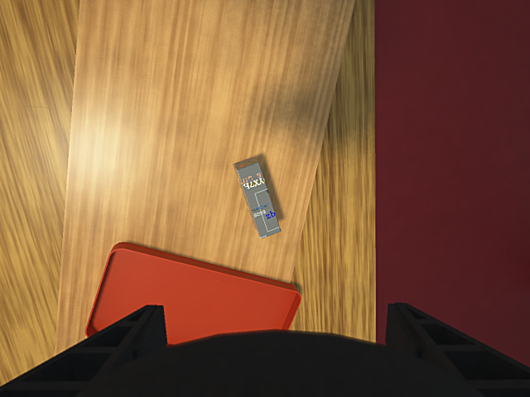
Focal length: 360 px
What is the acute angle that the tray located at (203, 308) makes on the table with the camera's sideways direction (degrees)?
21
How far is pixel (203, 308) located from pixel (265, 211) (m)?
0.15
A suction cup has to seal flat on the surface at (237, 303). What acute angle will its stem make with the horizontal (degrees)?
90
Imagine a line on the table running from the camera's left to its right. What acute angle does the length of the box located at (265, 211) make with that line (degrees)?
72
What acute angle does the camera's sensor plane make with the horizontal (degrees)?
20
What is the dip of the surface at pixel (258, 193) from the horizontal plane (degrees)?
0
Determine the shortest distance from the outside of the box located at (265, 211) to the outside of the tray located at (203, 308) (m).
0.06
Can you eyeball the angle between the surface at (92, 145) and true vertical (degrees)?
90
